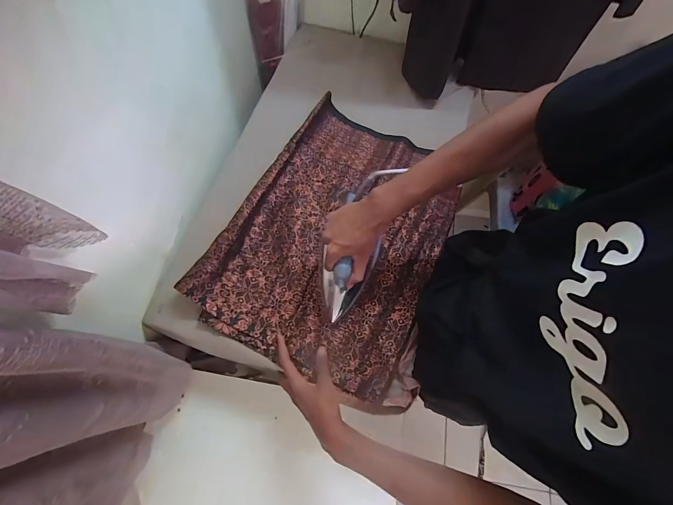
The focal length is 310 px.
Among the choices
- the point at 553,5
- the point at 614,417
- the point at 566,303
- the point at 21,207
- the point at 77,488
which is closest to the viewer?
the point at 614,417

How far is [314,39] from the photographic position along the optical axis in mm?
794

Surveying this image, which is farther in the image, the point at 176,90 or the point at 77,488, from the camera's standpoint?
the point at 176,90

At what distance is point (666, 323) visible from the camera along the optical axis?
20.2 centimetres

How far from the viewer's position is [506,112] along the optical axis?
0.381 metres

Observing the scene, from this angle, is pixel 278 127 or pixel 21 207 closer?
pixel 21 207

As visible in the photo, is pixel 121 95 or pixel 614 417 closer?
pixel 614 417

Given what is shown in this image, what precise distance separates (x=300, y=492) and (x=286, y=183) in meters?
0.753

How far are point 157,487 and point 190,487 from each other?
68 mm

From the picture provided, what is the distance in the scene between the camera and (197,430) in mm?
795

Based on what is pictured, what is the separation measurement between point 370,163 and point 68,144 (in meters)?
0.751

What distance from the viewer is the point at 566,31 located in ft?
2.436

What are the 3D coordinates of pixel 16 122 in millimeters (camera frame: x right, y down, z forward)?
(-715, -290, 696)

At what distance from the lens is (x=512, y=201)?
1064mm

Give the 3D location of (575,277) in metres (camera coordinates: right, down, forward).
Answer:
(0.200, 0.021, 0.261)

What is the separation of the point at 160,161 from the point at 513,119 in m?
0.882

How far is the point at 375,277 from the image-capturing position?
57.3 centimetres

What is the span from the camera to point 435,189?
43.1 centimetres

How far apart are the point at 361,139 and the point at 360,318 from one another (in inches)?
15.37

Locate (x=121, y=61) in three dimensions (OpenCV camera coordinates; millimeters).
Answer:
(-483, -428, 700)

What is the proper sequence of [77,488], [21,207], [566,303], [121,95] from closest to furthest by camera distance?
[566,303] → [21,207] → [77,488] → [121,95]

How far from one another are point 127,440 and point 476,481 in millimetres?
539

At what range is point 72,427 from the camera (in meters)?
0.365
